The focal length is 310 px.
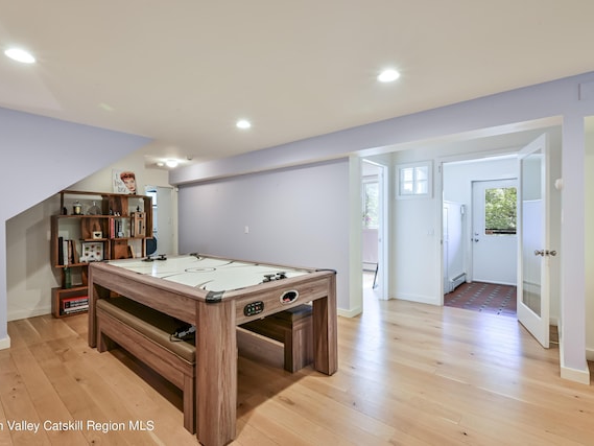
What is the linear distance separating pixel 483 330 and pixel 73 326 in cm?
452

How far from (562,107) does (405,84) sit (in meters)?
1.14

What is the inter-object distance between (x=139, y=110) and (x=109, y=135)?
86cm

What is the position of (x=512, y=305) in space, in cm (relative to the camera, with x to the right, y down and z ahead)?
(296, 114, 428)

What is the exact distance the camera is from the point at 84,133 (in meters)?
3.30

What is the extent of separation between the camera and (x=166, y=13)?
61.5 inches

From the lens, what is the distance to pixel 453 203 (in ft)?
17.8

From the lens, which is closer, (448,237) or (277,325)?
(277,325)

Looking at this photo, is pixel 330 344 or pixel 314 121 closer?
pixel 330 344

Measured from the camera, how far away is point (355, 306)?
385 cm

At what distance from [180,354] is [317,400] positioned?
0.95 m

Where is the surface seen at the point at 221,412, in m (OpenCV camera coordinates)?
(-0.40, 1.01, 1.64)

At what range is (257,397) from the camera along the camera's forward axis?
2090mm

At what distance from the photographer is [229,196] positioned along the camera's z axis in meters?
5.22

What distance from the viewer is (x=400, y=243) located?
15.1 ft

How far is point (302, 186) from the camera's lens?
4220 millimetres

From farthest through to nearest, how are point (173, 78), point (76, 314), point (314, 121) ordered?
point (76, 314) > point (314, 121) > point (173, 78)

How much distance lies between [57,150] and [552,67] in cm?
435

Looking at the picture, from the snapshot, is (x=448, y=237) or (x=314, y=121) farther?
(x=448, y=237)

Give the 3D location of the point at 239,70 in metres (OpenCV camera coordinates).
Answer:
(-0.41, -1.08, 2.19)

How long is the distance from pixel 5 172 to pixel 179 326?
92.3 inches

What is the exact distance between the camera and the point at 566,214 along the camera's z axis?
2.29 m

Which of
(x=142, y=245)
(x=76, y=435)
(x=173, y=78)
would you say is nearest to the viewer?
(x=76, y=435)
